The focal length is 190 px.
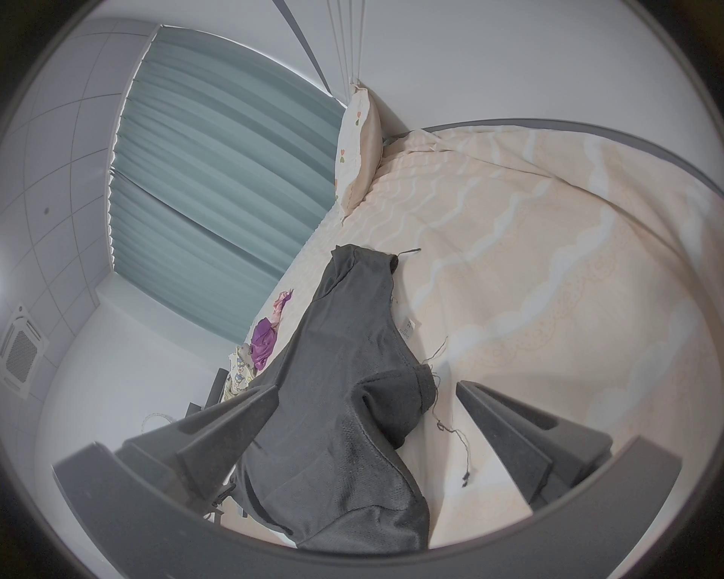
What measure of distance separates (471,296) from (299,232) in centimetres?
173.3

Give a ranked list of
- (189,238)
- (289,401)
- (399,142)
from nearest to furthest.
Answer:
(289,401), (399,142), (189,238)

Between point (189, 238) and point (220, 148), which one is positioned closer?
point (220, 148)

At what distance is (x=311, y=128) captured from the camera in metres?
1.168

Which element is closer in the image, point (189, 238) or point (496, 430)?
point (496, 430)

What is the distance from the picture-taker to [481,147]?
19.5cm

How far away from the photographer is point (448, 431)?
9.4cm

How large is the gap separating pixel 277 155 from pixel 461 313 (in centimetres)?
169.5

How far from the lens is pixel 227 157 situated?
1.185 metres

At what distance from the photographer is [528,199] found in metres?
0.124

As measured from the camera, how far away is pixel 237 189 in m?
1.361

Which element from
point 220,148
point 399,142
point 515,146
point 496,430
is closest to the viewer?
point 496,430

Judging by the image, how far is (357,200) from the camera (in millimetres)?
593

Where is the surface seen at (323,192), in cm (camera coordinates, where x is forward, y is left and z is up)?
(147.2, 30.5, 79.0)

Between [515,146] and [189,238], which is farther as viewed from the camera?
[189,238]

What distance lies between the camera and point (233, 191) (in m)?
1.368

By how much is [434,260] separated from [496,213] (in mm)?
75

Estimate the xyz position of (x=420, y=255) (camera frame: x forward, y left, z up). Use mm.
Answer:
(216, -67, 40)

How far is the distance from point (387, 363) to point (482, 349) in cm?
8.5

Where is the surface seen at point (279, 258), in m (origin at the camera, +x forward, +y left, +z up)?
(1.805, 0.792, 0.309)

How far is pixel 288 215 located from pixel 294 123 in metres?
0.739

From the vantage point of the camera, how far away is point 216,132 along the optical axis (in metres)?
1.042

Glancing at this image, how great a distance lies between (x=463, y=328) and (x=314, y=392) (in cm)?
21.7
